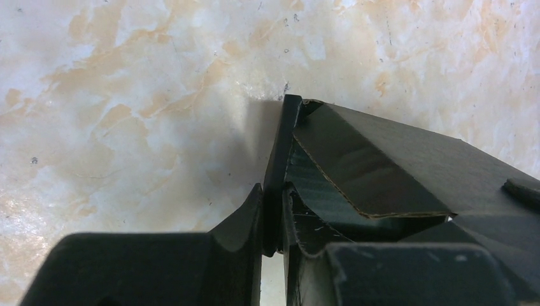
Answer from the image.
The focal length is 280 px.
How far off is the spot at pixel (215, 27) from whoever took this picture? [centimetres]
13.7 cm

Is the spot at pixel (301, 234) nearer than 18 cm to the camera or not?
yes

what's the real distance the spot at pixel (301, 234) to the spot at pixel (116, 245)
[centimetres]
5.7 cm

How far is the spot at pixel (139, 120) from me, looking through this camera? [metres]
0.128 m

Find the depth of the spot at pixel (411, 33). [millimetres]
190 mm

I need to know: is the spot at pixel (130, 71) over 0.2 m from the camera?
no

